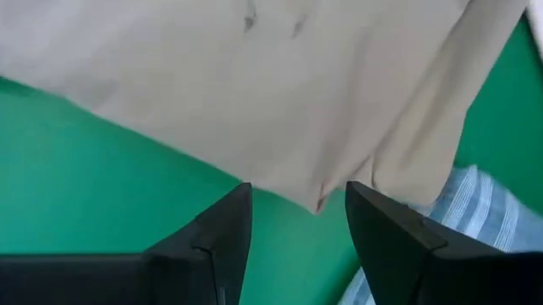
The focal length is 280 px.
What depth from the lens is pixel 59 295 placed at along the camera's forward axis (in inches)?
1.37

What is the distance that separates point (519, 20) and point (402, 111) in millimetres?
101

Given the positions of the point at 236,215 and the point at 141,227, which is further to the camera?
the point at 141,227

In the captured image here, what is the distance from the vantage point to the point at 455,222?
0.174 metres

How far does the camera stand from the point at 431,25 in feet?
0.572

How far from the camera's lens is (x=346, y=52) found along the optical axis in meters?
0.172

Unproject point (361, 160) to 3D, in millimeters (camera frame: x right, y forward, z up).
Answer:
(60, 183, -5)

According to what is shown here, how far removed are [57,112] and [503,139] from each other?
0.308 metres

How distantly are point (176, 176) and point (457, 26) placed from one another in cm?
21.0

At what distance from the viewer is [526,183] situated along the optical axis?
197 mm

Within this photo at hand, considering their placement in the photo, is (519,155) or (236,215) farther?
(519,155)

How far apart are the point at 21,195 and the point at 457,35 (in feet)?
1.026

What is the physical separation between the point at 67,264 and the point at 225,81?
13.9 centimetres

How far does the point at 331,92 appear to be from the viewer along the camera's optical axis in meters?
0.173

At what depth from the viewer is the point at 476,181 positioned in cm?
17.9

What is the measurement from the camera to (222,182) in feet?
0.633

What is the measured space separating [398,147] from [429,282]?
14.1 cm

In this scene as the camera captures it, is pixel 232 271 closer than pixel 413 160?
Yes

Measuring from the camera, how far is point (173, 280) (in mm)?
45

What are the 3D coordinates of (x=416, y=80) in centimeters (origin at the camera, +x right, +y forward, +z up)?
(9.4, 17.9, 4.7)

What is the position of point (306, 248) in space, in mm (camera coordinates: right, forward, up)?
(25, 198, -68)
